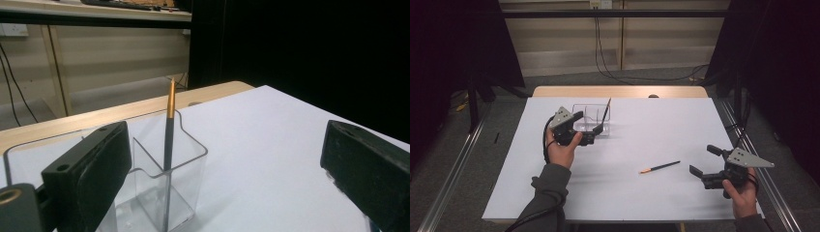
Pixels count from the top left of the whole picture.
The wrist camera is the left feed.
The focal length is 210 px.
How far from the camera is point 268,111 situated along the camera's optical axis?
0.471m

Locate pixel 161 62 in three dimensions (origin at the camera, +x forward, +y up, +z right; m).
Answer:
(1.727, 0.442, -0.364)

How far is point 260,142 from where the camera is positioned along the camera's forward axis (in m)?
0.362

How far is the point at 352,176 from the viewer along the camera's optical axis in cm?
6.8

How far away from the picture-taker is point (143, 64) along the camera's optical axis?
5.315 ft

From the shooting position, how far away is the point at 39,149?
14.4 cm

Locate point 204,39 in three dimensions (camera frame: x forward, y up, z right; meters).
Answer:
(1.387, 0.509, -0.004)

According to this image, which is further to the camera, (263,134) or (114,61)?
(114,61)

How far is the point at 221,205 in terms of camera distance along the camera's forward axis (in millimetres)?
239

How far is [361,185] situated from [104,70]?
157.0 cm

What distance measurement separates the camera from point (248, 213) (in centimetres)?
23.6

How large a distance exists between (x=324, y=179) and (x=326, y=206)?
0.053 metres

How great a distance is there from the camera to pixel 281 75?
128.8cm

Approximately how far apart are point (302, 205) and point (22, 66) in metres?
1.391

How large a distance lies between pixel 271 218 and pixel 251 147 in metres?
0.129

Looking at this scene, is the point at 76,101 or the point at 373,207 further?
the point at 76,101

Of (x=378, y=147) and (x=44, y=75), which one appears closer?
(x=378, y=147)
